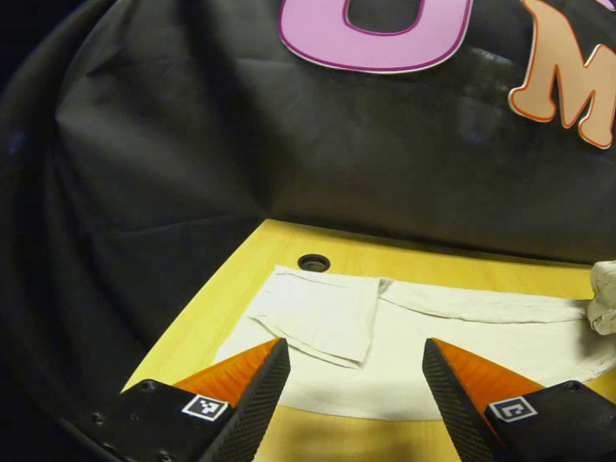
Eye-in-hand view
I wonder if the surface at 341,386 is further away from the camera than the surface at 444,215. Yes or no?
No.
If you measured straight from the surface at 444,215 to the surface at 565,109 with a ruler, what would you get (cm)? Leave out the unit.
32.5
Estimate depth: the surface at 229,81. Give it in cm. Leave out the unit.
37.0
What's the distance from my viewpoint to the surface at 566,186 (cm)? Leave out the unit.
31.7
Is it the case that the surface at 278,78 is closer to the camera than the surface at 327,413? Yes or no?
No.
